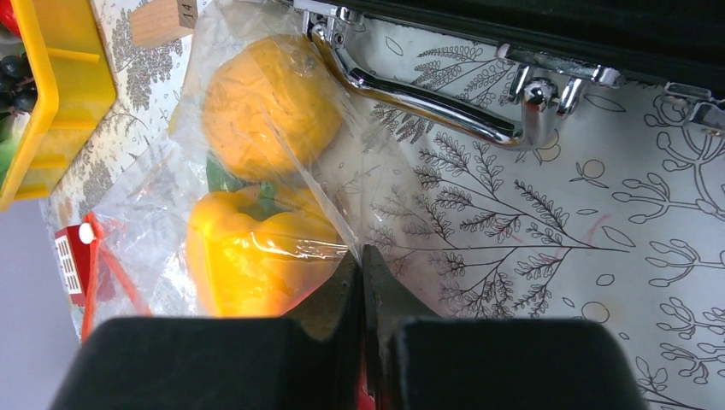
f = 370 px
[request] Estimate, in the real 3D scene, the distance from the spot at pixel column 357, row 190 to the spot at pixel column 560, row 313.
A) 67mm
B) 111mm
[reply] B
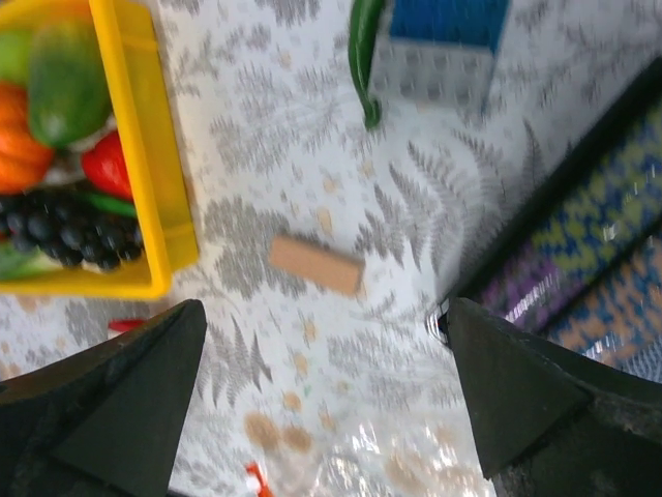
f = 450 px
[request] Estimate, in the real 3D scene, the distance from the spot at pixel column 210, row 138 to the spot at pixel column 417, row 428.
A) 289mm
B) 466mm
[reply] A
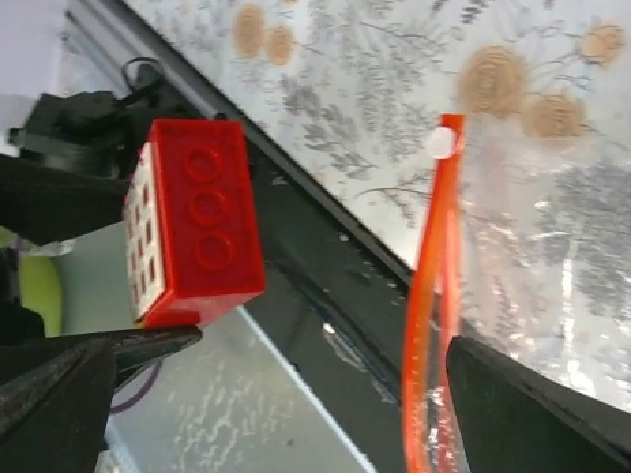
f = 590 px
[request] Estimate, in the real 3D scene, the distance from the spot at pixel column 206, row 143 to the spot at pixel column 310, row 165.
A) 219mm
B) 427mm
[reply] A
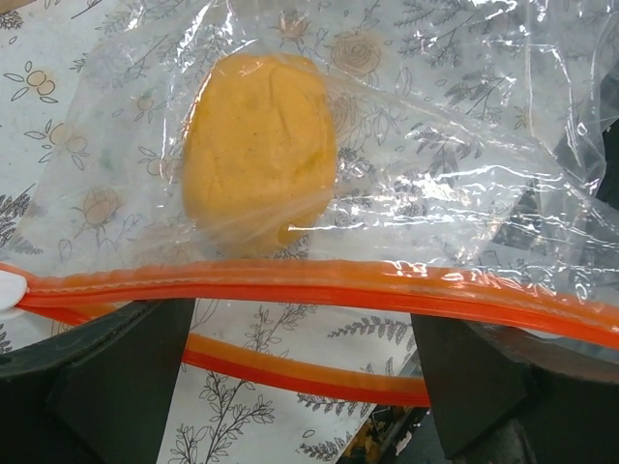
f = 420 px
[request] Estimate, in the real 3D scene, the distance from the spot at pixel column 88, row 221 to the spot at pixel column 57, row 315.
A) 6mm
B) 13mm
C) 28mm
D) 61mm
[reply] D
